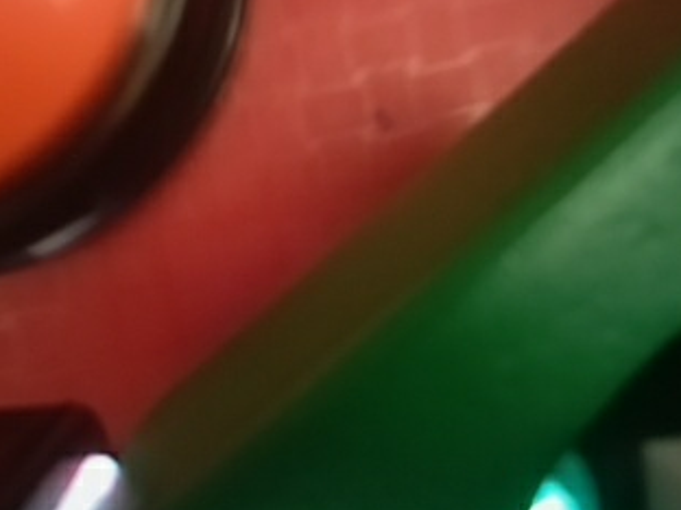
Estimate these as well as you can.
1. Identify whichever of pixel (243, 190) and pixel (55, 96) lies farther from the camera.
pixel (243, 190)
2. How far does pixel (542, 42) lie from the point of view of this shot? A rough figure will do. Say it as you would aloud.
eleven centimetres
3. What's the camera depth reading for pixel (431, 75)? A rough figure will do. Say it as you would aloud.
eleven centimetres
4. I'd like the distance from the camera to pixel (188, 253). A rough figure will do. Say it as you would aloud.
ten centimetres
5. Tell me if pixel (437, 31) is nearer to the camera than 20 centimetres.
yes
6. Determine the distance from pixel (542, 42) to pixel (234, 151). A rough figure will do. Say it as you would aloud.
five centimetres
7. distance from camera to pixel (234, 151)? A rough figure will do. Say it as you would aloud.
ten centimetres
